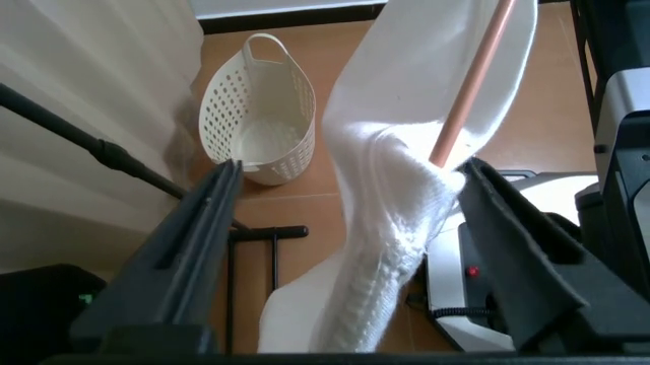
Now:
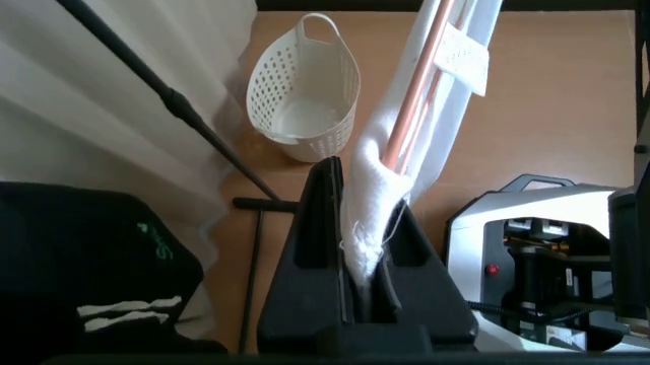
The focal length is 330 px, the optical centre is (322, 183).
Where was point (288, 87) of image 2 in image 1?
[243, 110]
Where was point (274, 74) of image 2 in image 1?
[226, 99]
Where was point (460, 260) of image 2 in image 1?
[442, 264]
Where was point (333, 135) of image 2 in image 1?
[295, 156]
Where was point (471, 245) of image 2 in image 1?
[451, 249]
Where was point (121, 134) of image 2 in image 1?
[57, 189]
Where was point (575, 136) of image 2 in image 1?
[529, 126]
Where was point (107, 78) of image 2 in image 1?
[30, 131]
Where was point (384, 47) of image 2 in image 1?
[335, 59]
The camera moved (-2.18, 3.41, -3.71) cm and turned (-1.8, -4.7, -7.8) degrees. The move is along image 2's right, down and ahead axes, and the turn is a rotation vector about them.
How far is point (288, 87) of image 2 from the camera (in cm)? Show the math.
Match in image 1: (243, 110)
Lens distortion: small
With the camera's turn undone = (243, 110) rotated by (1.8, 4.7, 7.8) degrees = (282, 92)
Disparity in x = 282 - 288 = -6 px, too small to triangulate
Estimated depth: about 133.1 cm
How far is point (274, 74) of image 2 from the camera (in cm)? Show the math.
Match in image 1: (226, 99)
Lens distortion: small
With the camera's turn undone = (226, 99) rotated by (1.8, 4.7, 7.8) degrees = (267, 79)
Disparity in x = 267 - 274 = -7 px, too small to triangulate
Estimated depth: about 124.2 cm
